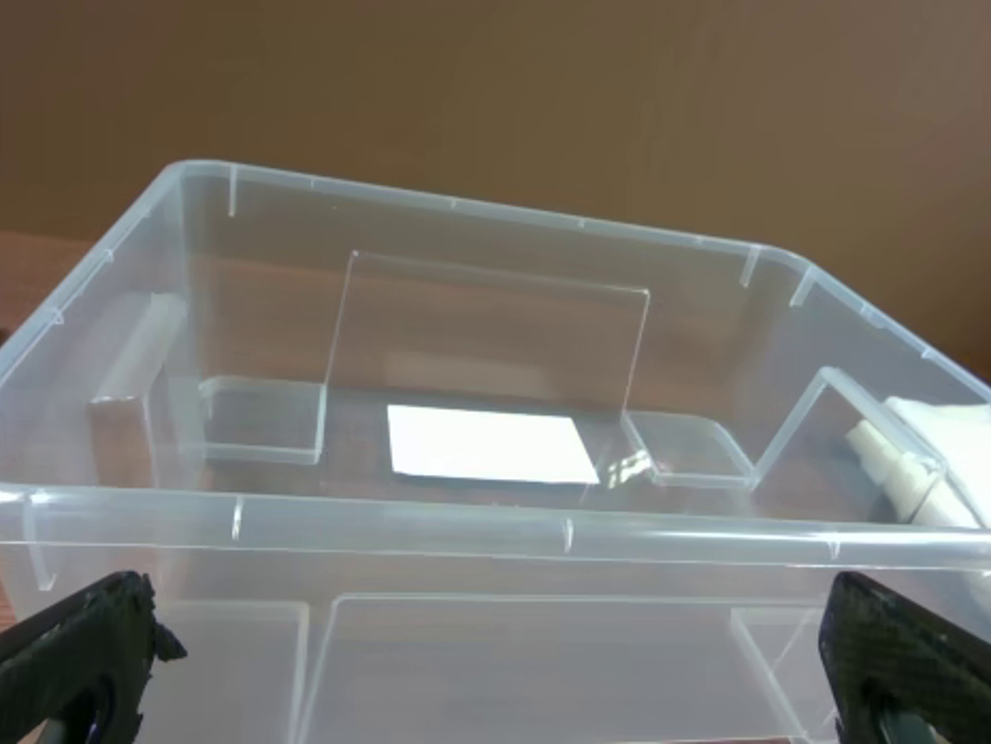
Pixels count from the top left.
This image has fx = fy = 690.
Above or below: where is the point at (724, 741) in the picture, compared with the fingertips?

below

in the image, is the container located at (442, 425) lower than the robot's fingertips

no

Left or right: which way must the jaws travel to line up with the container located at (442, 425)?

left

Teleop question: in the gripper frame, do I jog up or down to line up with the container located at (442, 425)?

down

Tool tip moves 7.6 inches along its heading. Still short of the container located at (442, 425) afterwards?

yes

